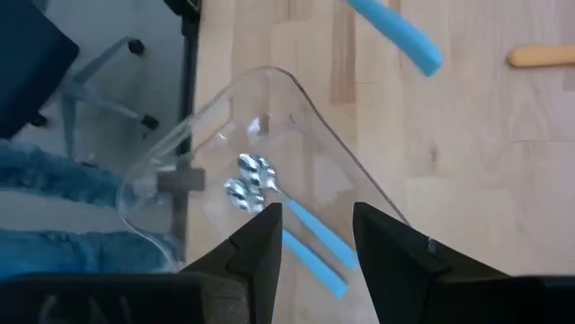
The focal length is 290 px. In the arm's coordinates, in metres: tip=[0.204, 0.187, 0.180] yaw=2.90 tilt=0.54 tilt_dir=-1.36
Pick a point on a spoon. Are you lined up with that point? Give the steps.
Spoon: at (256, 170)
Going straight down, the gripper lands at: (347, 204)
Error right in the image ≈ -0.090 m
Error up in the image ≈ 0.034 m
Image right, in the arm's axes = (cos(yaw), sin(yaw)) = (cos(2.90), sin(2.90)) = (-0.971, 0.239)
Image up, in the arm's axes = (-sin(yaw), cos(yaw)) = (-0.239, -0.971)
Move = error right × image right + error up × image up = -0.090 × (-0.971, 0.239) + 0.034 × (-0.239, -0.971) = (0.079, -0.055) m
Target = tip + move = (0.204, 0.187) + (0.079, -0.055) = (0.283, 0.132) m
Length of the move = √(0.079² + (-0.055)²) = 0.096 m
Lined up (within 0.02 m)? 0.096 ≥ 0.02, so no
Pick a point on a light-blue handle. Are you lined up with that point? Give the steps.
Light-blue handle: at (382, 13)
Going straight down, the gripper lands at: (347, 204)
Error right in the image ≈ 0.031 m
Error up in the image ≈ 0.119 m
Image right, in the arm's axes = (cos(yaw), sin(yaw)) = (cos(2.90), sin(2.90)) = (-0.971, 0.239)
Image up, in the arm's axes = (-sin(yaw), cos(yaw)) = (-0.239, -0.971)
Move = error right × image right + error up × image up = 0.031 × (-0.971, 0.239) + 0.119 × (-0.239, -0.971) = (-0.059, -0.108) m
Target = tip + move = (0.204, 0.187) + (-0.059, -0.108) = (0.145, 0.079) m
Length of the move = √((-0.059)² + (-0.108)²) = 0.123 m
Lined up (within 0.02 m)? 0.123 ≥ 0.02, so no
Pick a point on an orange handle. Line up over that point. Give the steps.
Orange handle: at (535, 55)
Going straight down, the gripper lands at: (347, 204)
Error right in the image ≈ 0.176 m
Error up in the image ≈ 0.138 m
Image right, in the arm's axes = (cos(yaw), sin(yaw)) = (cos(2.90), sin(2.90)) = (-0.971, 0.239)
Image up, in the arm's axes = (-sin(yaw), cos(yaw)) = (-0.239, -0.971)
Move = error right × image right + error up × image up = 0.176 × (-0.971, 0.239) + 0.138 × (-0.239, -0.971) = (-0.204, -0.092) m
Target = tip + move = (0.204, 0.187) + (-0.204, -0.092) = (0.000, 0.095) m
Length of the move = √((-0.204)² + (-0.092)²) = 0.224 m
Lined up before moving (within 0.02 m)? 0.224 ≥ 0.02, so no
